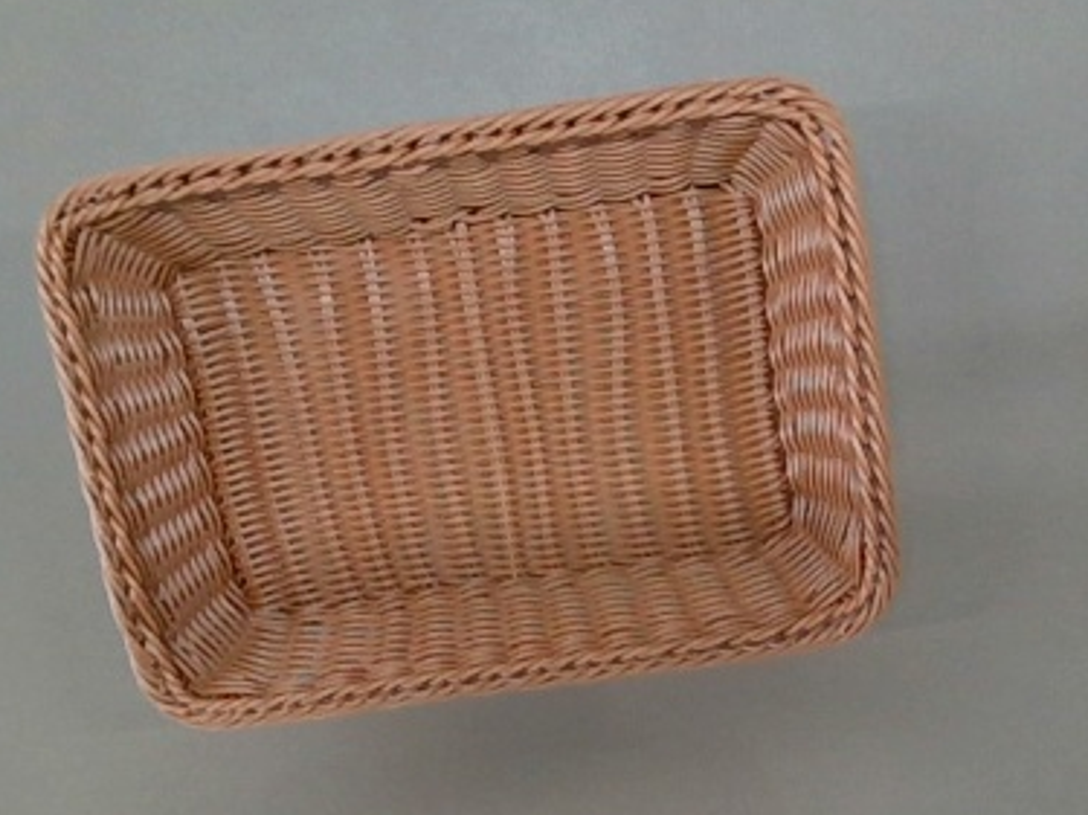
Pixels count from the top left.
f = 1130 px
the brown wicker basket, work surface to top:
6.1 centimetres.
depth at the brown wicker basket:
53.2 centimetres.
